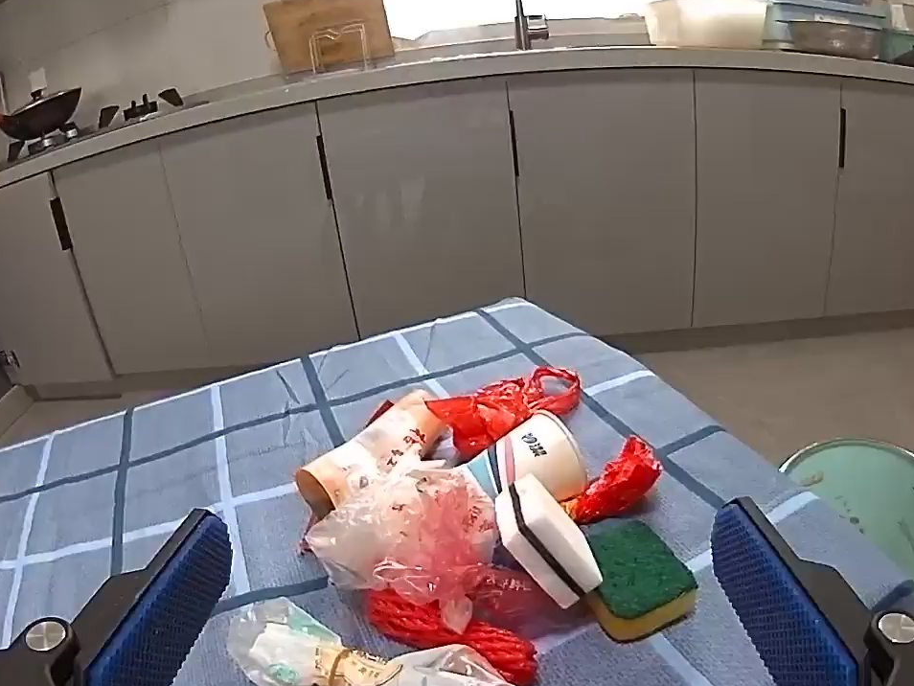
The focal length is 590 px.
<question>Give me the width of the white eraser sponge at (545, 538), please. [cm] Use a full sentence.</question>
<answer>In reality, the white eraser sponge at (545, 538) is 3.5 cm wide.</answer>
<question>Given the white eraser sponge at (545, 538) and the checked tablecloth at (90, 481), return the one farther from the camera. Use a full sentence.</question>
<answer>Comparing the white eraser sponge at (545, 538) with the checked tablecloth at (90, 481), the object at greater depth is the checked tablecloth.</answer>
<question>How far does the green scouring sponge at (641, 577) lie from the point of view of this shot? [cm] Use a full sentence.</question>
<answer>The green scouring sponge at (641, 577) sits 30.0 cm from the camera.</answer>
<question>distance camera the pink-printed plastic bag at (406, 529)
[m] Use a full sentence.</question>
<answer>In camera coordinates, the pink-printed plastic bag at (406, 529) has a depth of 0.282 m.</answer>
